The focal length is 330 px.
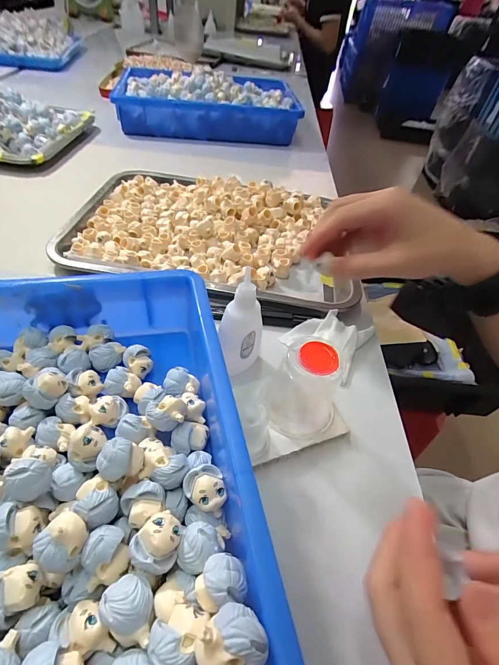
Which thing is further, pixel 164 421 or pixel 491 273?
pixel 491 273

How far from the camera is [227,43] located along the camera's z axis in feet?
4.138

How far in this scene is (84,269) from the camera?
349 mm

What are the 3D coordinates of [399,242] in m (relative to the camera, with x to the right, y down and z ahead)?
(0.111, -0.065, 0.271)

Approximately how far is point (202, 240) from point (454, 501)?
0.403 m

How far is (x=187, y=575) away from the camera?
5.93 inches

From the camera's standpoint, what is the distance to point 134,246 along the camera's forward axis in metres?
0.390

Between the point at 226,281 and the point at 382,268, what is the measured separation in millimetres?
159

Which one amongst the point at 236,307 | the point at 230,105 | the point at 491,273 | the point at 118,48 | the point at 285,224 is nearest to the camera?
the point at 236,307

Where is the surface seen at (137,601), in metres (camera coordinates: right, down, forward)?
(-0.051, 0.123, 0.131)

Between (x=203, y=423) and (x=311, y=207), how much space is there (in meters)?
0.386

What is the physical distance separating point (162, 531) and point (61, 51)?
4.252ft

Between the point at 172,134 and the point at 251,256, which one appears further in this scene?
the point at 172,134

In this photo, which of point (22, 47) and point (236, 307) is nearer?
point (236, 307)

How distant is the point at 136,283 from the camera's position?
27.5cm

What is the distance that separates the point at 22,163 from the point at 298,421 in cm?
57.0

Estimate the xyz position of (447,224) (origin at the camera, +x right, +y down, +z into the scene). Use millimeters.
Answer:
(148, -78, 278)

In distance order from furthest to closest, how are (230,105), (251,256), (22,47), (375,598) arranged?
(22,47) → (230,105) → (251,256) → (375,598)

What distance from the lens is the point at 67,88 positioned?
37.79 inches

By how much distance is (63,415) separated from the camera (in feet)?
0.710

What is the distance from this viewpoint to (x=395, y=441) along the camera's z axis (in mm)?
271

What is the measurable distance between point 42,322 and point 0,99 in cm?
52.8

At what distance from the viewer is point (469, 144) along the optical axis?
2.271 m
